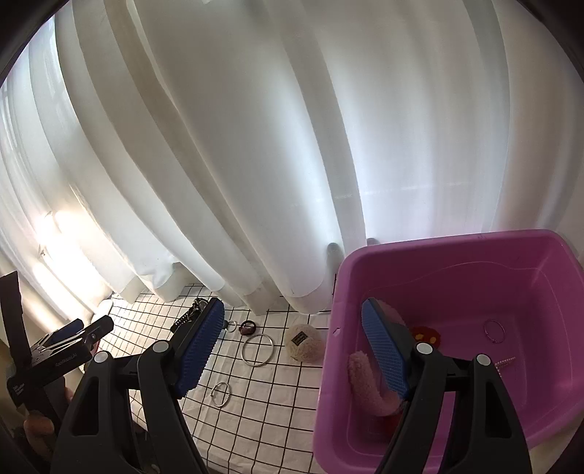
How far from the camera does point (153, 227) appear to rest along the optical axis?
34.9 cm

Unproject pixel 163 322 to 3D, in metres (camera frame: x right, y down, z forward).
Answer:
(-0.371, 0.212, 0.539)

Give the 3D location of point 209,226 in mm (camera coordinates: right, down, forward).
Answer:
(-131, -33, 334)

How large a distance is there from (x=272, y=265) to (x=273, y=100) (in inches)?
9.14

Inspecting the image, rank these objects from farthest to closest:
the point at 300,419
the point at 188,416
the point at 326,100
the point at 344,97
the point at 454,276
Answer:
the point at 188,416
the point at 300,419
the point at 454,276
the point at 344,97
the point at 326,100

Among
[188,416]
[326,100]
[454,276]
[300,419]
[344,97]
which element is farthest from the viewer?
[188,416]

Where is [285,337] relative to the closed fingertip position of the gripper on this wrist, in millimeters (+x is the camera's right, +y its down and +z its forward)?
(-17, 134, 278)

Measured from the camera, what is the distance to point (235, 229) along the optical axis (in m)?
0.353

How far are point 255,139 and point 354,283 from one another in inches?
7.78

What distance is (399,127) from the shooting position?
21.3 centimetres

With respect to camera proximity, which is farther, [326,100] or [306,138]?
[306,138]

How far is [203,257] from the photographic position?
36.7 cm

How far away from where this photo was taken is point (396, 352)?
2.84 inches

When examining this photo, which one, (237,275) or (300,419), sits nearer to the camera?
(300,419)

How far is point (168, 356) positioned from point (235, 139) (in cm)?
22.3

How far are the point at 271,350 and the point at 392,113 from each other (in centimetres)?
42.6

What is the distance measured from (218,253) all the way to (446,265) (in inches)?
13.54

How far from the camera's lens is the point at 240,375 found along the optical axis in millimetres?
372

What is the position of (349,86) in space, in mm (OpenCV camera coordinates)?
(62, -180, 197)

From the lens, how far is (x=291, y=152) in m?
0.270

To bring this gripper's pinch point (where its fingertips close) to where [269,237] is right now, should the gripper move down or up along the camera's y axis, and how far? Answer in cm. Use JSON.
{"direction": "up", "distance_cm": 5.0}

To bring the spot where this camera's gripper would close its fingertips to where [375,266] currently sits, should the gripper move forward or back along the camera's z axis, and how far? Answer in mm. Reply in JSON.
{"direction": "forward", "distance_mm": 131}

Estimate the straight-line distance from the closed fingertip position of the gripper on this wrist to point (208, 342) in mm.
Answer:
55

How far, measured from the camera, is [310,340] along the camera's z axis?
1.136 ft

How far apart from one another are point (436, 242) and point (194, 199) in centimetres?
32.8

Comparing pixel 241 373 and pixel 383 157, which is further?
pixel 241 373

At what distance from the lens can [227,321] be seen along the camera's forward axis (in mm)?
480
